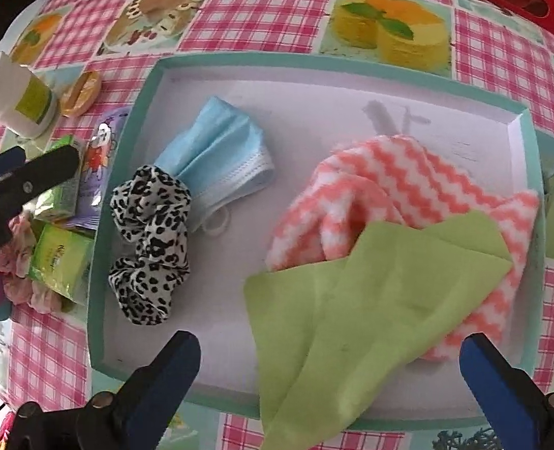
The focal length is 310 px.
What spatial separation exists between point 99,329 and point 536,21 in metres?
0.60

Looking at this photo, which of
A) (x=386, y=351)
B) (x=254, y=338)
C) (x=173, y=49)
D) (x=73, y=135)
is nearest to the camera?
(x=386, y=351)

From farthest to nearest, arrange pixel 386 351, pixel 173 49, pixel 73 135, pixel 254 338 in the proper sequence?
pixel 173 49, pixel 73 135, pixel 254 338, pixel 386 351

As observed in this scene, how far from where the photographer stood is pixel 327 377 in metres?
0.16

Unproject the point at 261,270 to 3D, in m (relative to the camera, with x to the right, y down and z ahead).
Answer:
(-0.010, 0.029, 0.194)

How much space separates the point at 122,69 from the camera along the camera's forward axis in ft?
0.82

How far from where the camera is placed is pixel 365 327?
0.16 metres

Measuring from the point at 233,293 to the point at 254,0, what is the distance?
0.27 metres

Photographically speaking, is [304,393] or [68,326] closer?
[304,393]

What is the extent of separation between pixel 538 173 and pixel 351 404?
7.72 inches

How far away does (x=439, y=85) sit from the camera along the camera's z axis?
0.605ft

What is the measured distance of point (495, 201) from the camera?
177 millimetres

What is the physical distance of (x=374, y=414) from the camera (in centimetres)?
16.1

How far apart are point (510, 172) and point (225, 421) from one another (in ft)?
0.90

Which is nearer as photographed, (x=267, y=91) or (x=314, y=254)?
(x=314, y=254)

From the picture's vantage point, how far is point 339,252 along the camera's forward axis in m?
0.16

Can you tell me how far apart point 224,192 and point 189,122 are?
0.08m

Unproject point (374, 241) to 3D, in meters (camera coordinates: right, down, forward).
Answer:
(0.049, 0.008, 0.152)

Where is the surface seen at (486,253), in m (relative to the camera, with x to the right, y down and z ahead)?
(0.121, 0.016, 0.152)

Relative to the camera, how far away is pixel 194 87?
228 millimetres

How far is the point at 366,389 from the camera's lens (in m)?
0.15

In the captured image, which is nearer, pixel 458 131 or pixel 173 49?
pixel 458 131

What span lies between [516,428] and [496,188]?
185 millimetres
